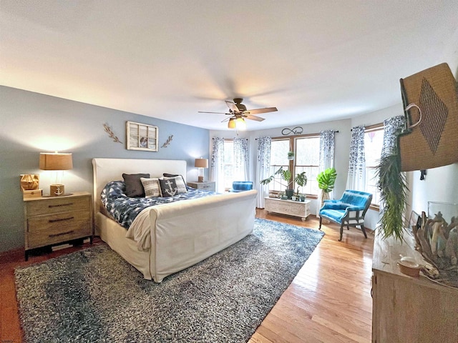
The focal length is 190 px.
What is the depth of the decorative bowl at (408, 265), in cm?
98.9
